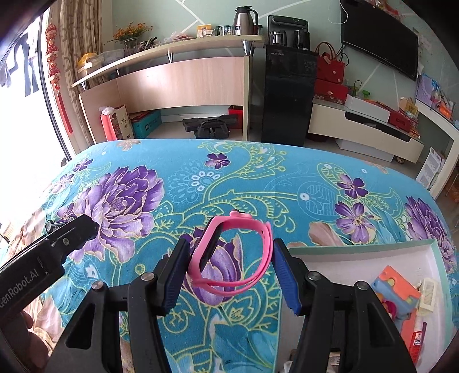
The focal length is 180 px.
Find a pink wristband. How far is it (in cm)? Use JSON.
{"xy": [238, 219], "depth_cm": 12.2}
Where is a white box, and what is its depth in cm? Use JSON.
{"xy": [354, 104], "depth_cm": 90.8}
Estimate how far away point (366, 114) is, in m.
0.916
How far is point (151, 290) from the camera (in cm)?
6.9
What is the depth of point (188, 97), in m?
1.215
